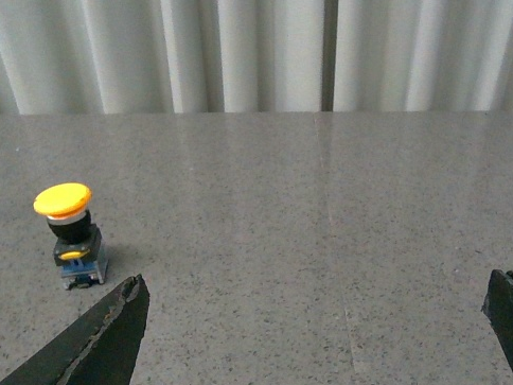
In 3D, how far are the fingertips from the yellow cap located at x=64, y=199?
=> around 0.253m
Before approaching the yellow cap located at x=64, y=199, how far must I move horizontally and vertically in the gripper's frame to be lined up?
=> left by 0.156m and down by 0.085m
